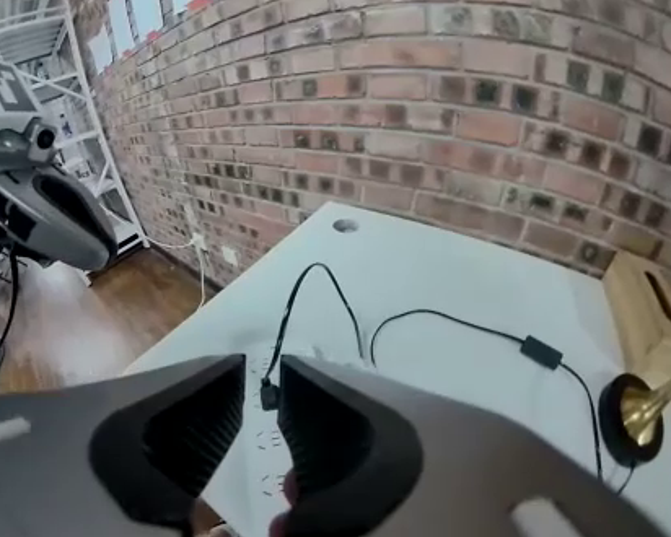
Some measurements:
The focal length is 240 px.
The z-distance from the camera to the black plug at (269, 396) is 24 centimetres.
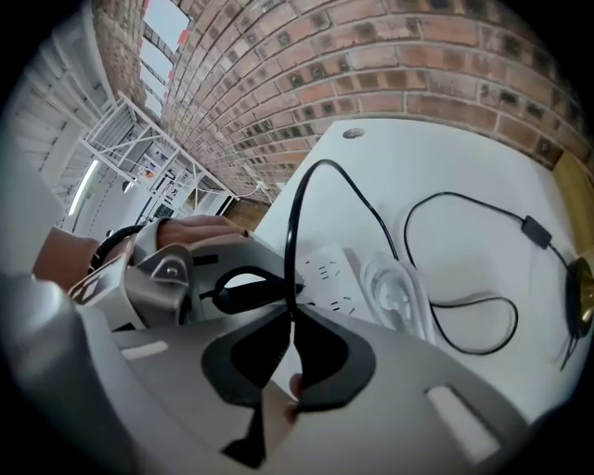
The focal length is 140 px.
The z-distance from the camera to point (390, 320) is 11 centimetres.
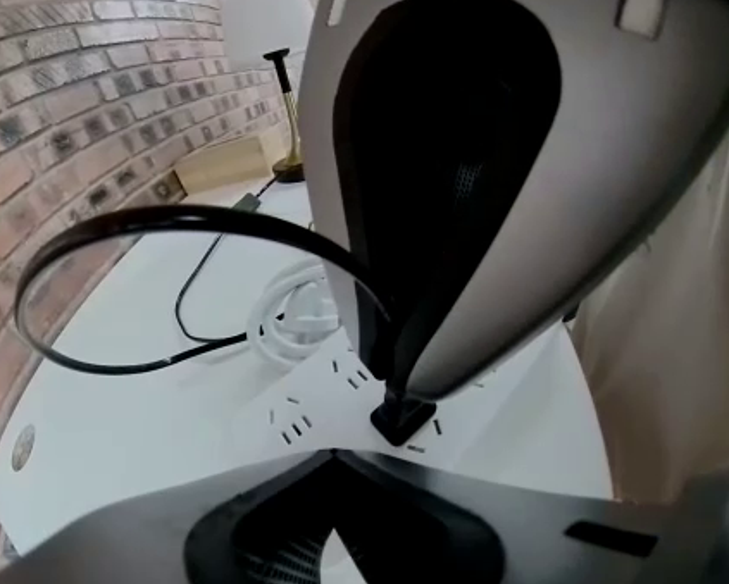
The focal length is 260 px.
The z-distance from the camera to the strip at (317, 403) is 12 centimetres.
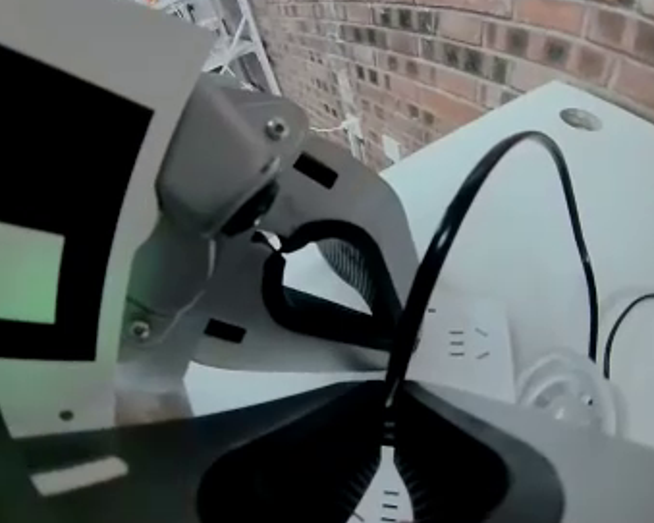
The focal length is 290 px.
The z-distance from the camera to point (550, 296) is 17 centimetres.
